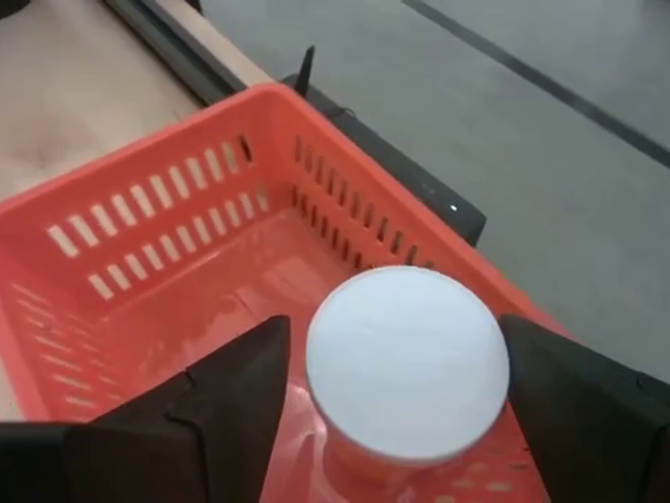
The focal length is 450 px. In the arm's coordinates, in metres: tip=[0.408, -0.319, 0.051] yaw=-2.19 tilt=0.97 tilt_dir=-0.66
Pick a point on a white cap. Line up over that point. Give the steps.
White cap: at (408, 359)
Where the gripper would land: (395, 331)
Offset right in the image ≈ 0.001 m
Offset up in the image ≈ -0.012 m
Image right, in the arm's axes = (cos(yaw), sin(yaw)) = (cos(-2.19), sin(-2.19)) = (-0.580, -0.814)
Image up, in the arm's axes = (-sin(yaw), cos(yaw)) = (0.814, -0.580)
Move = offset right × image right + offset up × image up = 0.001 × (-0.580, -0.814) + (-0.012) × (0.814, -0.580) = (-0.010, 0.006) m
New position = tip + move = (0.408, -0.319) + (-0.010, 0.006) = (0.398, -0.313) m
Distance to move = √((-0.010)² + 0.006²) = 0.012 m
Already lined up (within 0.02 m)? 0.012 < 0.02, so yes
